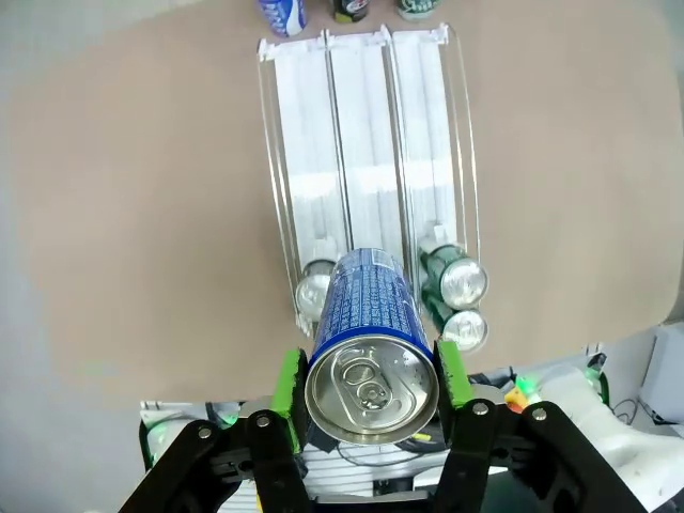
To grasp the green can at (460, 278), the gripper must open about 5.1 centimeters.
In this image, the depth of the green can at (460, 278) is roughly 38.0 centimeters.
